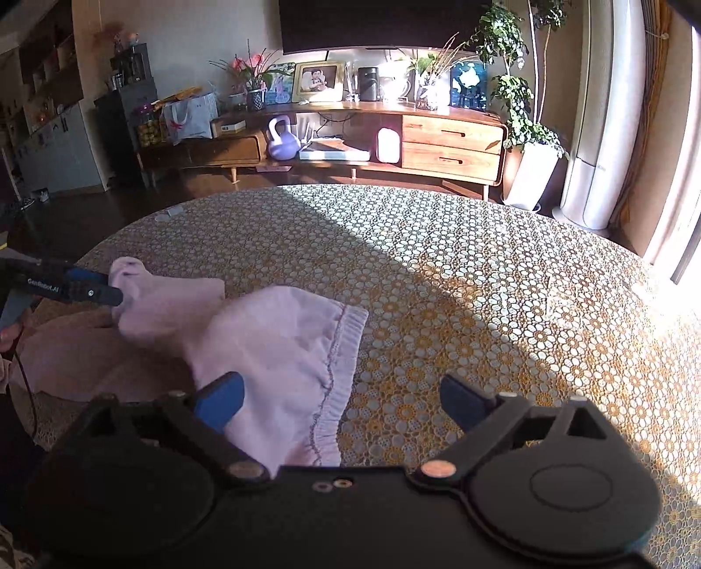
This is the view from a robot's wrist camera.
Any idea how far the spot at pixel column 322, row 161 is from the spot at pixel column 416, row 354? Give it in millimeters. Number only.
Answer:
1632
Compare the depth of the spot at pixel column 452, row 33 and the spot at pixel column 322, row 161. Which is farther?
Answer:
spot at pixel column 322, row 161
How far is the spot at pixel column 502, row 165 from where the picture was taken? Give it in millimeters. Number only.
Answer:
1405
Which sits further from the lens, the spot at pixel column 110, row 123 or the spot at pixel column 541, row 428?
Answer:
spot at pixel column 110, row 123
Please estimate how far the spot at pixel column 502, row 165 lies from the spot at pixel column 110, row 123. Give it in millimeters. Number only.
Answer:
2787
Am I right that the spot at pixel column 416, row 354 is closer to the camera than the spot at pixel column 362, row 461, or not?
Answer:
No
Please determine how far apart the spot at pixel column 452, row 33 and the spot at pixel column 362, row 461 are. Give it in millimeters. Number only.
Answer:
1817
